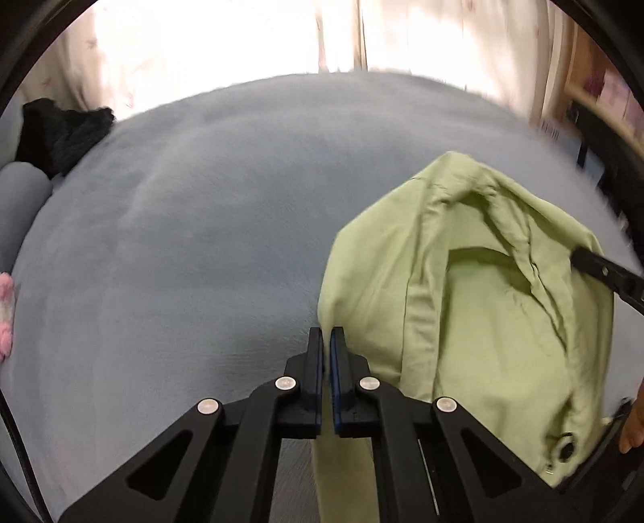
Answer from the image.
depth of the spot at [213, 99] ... 46 cm
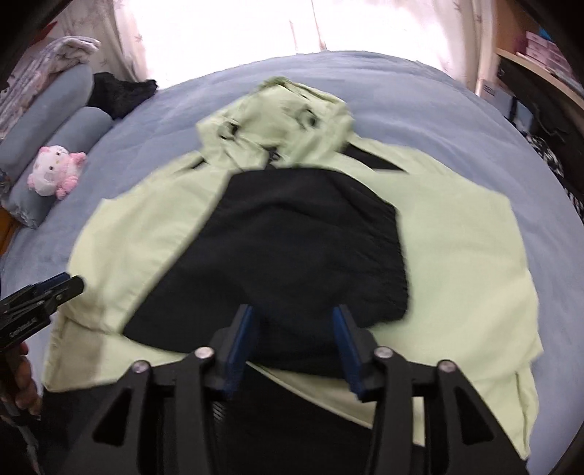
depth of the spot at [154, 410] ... 5 cm
